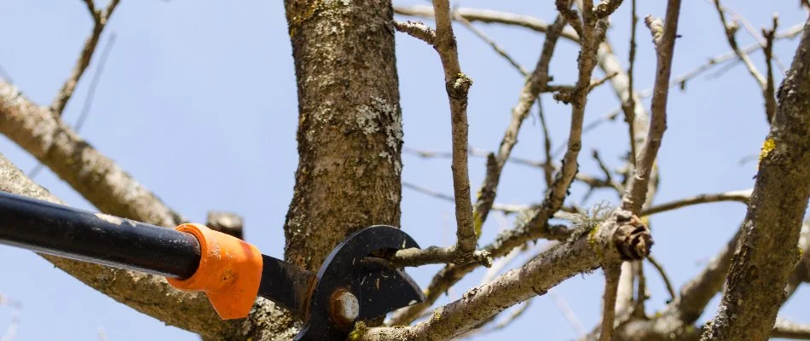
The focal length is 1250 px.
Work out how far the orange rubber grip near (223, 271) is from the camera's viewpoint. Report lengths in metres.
0.89 metres.
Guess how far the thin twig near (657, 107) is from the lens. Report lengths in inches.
39 inches.
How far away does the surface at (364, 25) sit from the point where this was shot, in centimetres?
112 centimetres.
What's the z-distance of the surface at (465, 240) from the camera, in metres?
0.88 metres.
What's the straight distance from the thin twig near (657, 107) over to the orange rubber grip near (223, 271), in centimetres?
36 centimetres.
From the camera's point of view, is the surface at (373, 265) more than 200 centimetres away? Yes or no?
No.
